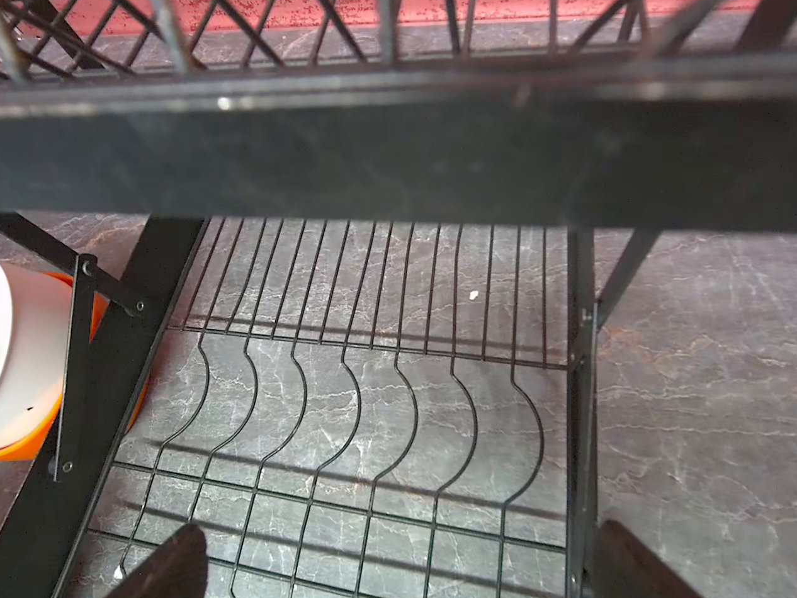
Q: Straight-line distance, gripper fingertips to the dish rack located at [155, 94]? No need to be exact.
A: The distance from the fingertips to the dish rack located at [155, 94] is 0.09 meters.
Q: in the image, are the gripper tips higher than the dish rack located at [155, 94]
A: No.
